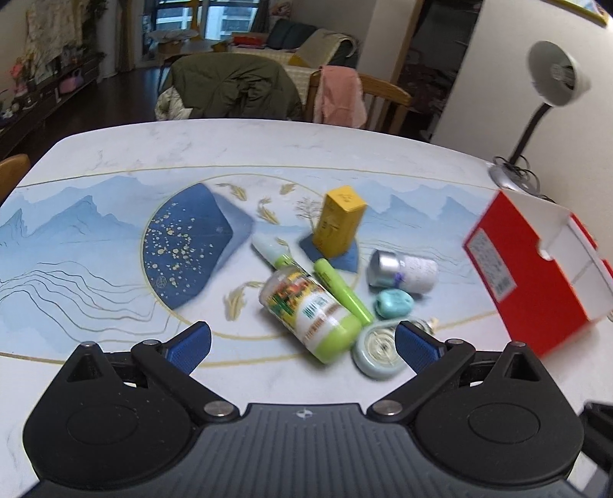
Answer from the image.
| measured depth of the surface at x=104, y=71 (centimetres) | 283.2 |
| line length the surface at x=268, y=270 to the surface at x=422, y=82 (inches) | 160.9 |
